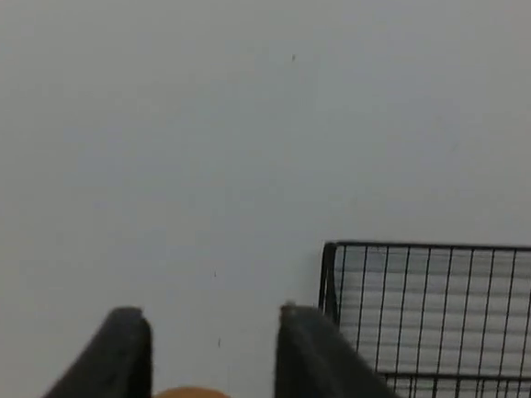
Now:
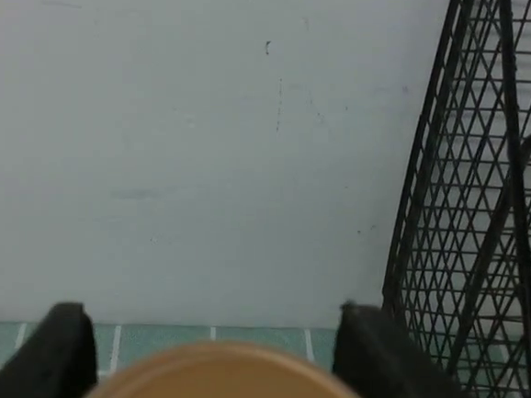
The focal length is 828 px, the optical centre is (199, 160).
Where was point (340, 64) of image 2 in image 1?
[254, 351]
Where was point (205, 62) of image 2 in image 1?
[173, 352]
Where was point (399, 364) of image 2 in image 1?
on the gripper
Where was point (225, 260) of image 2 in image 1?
out of view
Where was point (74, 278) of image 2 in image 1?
out of view
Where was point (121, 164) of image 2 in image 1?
out of view
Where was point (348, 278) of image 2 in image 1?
out of view
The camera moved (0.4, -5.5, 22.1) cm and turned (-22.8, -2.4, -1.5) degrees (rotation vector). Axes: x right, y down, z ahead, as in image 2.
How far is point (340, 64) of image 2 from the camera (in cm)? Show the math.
Same point in image 1: (254, 351)
Lens distortion: small
With the camera's turn undone = (254, 351) rotated by (22.8, 2.4, 1.5) degrees = (288, 19)
Shift in x = 288 - 340 = -52 px
Pixels from centre = 288 - 199 = 89 px
Depth = (focal length * move right - pixels from centre * move ahead) / shift = (828 * 0.4 - 89 * 22.1) / (-52) = (331.2 - 1966.9) / (-52) = -1635.7 / (-52) = 31.5 cm
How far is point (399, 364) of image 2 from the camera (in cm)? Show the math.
Same point in image 1: it moves with the camera, so can't triangulate
Depth ~ 9.6 cm
